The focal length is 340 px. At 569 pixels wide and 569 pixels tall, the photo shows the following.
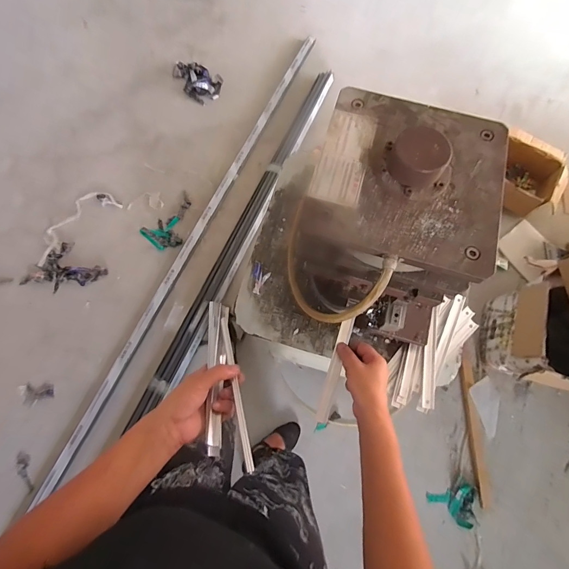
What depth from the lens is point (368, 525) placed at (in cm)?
43.0

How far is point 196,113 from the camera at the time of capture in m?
1.807

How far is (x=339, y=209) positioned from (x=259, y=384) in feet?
3.886

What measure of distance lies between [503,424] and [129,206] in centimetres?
194.4

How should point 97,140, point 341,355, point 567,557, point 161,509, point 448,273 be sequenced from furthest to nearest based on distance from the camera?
point 97,140 > point 567,557 > point 341,355 > point 448,273 > point 161,509

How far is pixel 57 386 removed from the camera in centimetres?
146.6

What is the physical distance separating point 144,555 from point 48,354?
5.099ft

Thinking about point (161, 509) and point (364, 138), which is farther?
point (364, 138)

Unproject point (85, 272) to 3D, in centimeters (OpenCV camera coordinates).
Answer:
(-89.9, -5.8, 156.8)

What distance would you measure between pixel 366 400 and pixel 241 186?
1.422 m

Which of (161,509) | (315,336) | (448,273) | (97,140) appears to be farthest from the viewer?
(97,140)

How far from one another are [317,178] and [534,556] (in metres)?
1.736

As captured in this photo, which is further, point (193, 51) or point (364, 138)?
point (193, 51)

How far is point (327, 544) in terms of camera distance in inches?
49.04

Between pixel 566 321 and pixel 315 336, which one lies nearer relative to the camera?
pixel 315 336

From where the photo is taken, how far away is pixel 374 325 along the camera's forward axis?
57.3 centimetres

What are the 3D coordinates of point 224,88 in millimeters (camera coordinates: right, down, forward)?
(-337, -1107, 1878)

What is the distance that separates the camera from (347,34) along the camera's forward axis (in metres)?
2.159

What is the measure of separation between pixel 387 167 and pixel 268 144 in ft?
5.069

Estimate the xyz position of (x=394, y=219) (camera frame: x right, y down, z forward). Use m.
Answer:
(0.127, -0.076, 0.387)

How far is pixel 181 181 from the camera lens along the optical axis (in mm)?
1709

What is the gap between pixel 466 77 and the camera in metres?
2.009

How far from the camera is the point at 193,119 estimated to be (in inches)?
70.53
